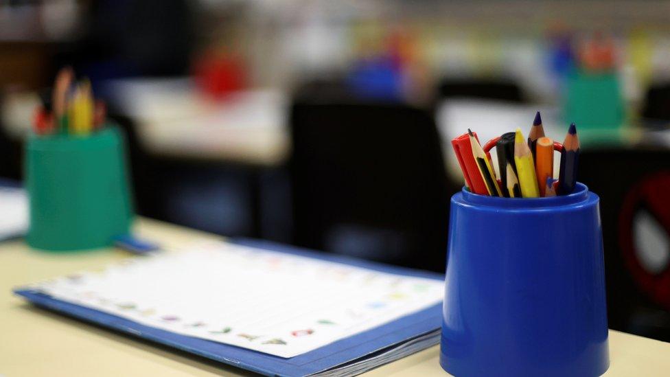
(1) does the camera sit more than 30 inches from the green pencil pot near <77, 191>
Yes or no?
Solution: Yes
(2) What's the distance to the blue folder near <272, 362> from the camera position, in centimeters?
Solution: 79.8 centimeters
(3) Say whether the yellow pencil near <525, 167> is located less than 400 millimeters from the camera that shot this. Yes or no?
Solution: No
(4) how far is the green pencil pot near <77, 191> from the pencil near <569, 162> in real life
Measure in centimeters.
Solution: 50.4 centimeters
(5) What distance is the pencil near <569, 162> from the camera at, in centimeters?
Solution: 76.8 centimeters
